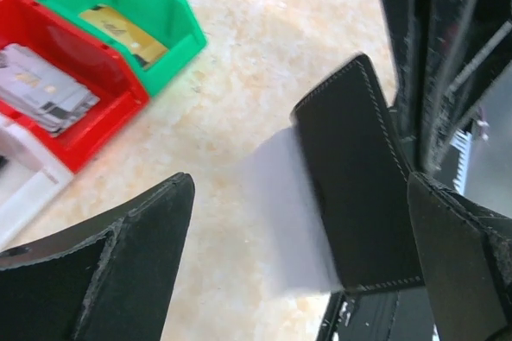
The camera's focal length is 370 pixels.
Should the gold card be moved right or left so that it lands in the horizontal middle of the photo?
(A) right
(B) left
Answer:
A
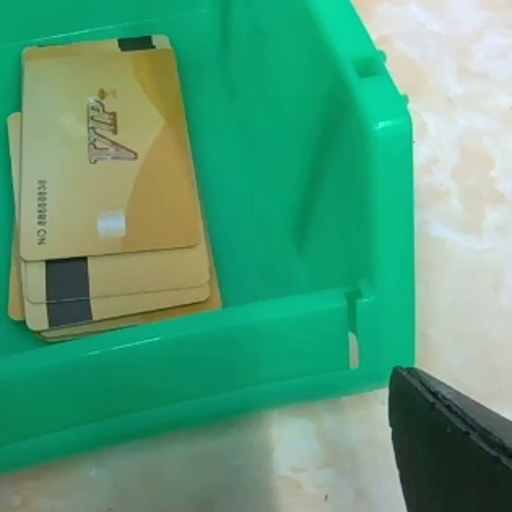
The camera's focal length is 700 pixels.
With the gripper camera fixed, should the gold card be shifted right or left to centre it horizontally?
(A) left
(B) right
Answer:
B
